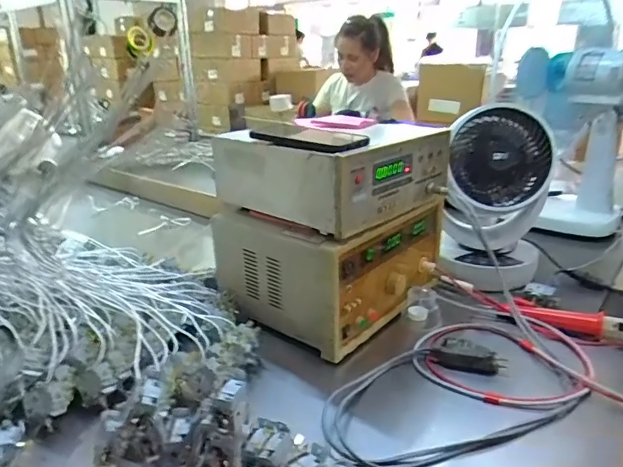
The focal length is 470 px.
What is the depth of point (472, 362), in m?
0.63
